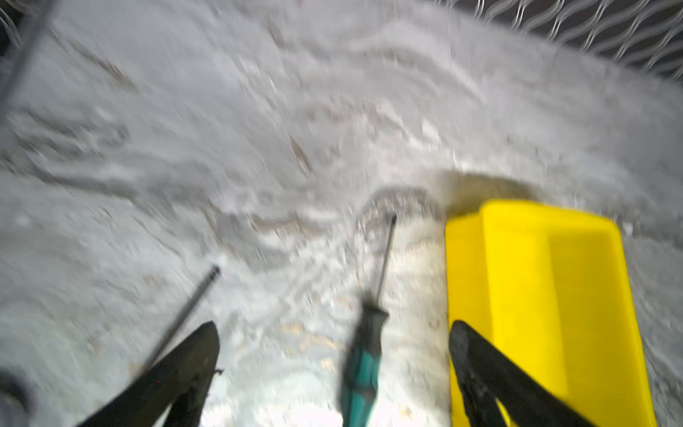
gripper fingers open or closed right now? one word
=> Open
If you measured straight from the bin at (536, 296) to the point at (259, 240) with a ruler, what would you get? Roughly is fine. Write numbers in words.
=> Thirty-five centimetres
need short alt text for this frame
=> Gripper above screwdriver and yellow bin
how far apart the point at (154, 332) and the screwdriver at (365, 355)
Roughly is fine. Write numbers in words.
=> Twenty centimetres
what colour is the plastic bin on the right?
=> Bright yellow
